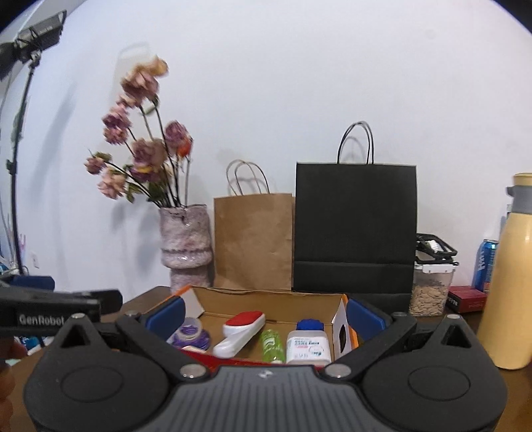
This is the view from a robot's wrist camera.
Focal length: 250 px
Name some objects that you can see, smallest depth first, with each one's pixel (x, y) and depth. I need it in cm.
- white bottle: [304, 347]; 33.2 cm
- green can: [273, 352]; 34.1 cm
- red and white brush: [238, 330]; 36.7 cm
- dark red box: [461, 299]; 43.1 cm
- clear plastic container: [432, 282]; 44.6 cm
- black paper bag: [355, 225]; 47.0 cm
- cardboard box: [282, 311]; 49.2 cm
- flower vase: [187, 250]; 56.4 cm
- brown paper bag: [253, 233]; 57.2 cm

